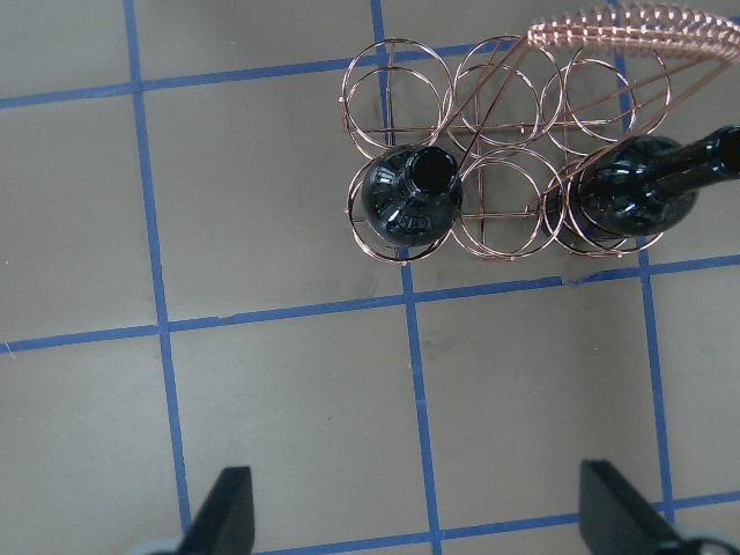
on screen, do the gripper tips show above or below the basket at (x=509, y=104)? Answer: Below
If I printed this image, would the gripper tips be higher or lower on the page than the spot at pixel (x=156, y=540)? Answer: Higher
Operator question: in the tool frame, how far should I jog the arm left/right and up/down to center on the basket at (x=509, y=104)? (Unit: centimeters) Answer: Right 12.1 centimeters, up 19.4 centimeters
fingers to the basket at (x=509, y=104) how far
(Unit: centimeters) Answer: Around 44.7 centimeters
